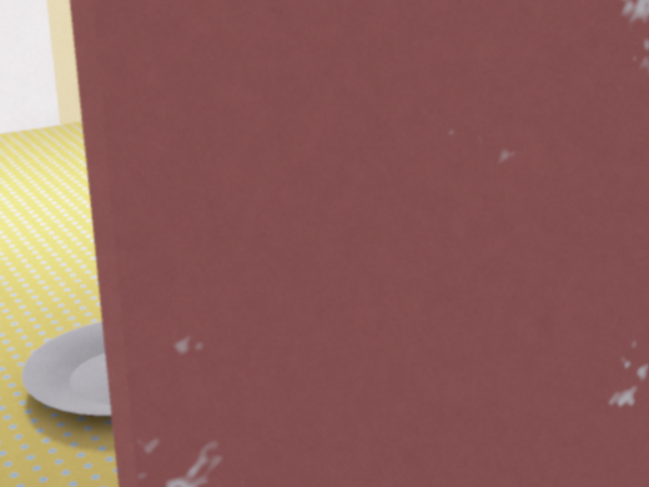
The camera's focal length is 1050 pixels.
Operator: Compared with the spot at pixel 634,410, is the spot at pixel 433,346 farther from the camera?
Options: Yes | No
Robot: No
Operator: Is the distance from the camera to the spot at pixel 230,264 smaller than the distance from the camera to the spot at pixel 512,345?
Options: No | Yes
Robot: Yes
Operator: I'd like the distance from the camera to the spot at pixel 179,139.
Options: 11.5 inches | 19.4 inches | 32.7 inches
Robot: 11.5 inches
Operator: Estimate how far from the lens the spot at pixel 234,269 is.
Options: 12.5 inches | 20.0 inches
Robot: 12.5 inches
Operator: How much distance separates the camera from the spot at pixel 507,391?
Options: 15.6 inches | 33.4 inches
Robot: 15.6 inches
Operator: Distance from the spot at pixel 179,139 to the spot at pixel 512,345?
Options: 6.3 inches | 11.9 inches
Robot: 6.3 inches
